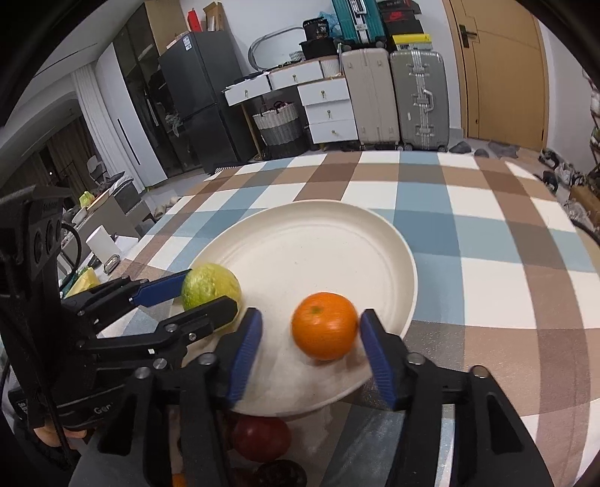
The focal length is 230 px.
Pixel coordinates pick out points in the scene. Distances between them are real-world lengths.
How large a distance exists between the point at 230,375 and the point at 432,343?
12.7cm

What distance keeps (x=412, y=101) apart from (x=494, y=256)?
1.49 m

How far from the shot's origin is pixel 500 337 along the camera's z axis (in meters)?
0.11

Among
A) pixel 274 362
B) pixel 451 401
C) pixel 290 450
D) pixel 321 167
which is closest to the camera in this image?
pixel 451 401

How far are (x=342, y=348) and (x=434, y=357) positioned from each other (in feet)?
0.21

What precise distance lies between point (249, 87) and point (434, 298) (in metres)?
1.90

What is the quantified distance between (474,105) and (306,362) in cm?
226.7

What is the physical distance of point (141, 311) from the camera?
0.23 meters

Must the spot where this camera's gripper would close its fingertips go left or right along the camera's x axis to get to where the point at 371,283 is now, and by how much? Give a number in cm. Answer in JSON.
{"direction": "right", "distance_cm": 4.6}

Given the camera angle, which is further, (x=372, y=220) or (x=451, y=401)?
(x=372, y=220)

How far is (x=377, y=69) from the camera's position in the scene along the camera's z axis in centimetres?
105.0

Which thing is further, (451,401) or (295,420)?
(295,420)

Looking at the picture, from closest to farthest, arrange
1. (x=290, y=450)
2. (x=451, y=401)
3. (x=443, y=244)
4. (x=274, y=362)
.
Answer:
(x=451, y=401) < (x=290, y=450) < (x=274, y=362) < (x=443, y=244)

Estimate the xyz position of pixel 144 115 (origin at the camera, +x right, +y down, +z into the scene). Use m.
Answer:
(-2.035, -1.748, 1.819)

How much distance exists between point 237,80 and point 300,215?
1.92 meters

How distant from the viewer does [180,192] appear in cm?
203.9

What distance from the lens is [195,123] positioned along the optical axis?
5.553ft

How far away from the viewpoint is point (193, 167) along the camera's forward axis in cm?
222.6

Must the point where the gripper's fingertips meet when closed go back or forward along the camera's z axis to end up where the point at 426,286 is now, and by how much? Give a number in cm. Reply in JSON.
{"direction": "forward", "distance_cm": 3.4}

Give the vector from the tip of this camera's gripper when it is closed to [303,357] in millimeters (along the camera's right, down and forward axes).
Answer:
(-6, 31, 18)

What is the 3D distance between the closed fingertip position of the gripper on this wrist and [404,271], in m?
0.07

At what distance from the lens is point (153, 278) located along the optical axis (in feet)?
0.88

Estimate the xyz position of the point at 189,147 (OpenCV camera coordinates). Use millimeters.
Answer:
(-1347, -1231, 2058)

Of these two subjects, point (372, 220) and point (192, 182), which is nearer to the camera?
point (372, 220)

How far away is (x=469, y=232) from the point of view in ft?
0.62

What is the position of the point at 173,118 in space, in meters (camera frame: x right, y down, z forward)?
(-1.505, -1.533, 1.814)

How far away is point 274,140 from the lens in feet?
5.53
